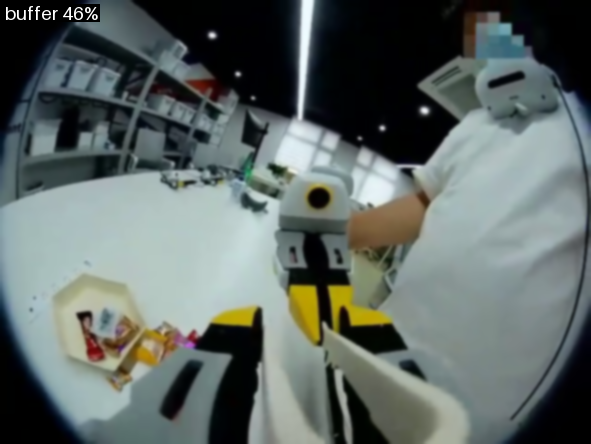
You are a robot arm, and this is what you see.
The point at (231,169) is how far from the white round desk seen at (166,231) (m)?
1.56 m

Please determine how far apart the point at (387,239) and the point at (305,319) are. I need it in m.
0.29 m

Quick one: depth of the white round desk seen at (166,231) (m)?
0.56 m

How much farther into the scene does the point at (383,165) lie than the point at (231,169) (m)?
3.42 m

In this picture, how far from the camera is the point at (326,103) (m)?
4.03 m

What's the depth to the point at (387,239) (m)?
0.35 m

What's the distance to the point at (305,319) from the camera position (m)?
0.12 m

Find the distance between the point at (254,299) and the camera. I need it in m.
0.47 m

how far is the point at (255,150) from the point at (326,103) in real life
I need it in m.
3.04 m

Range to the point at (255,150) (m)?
2.06 m

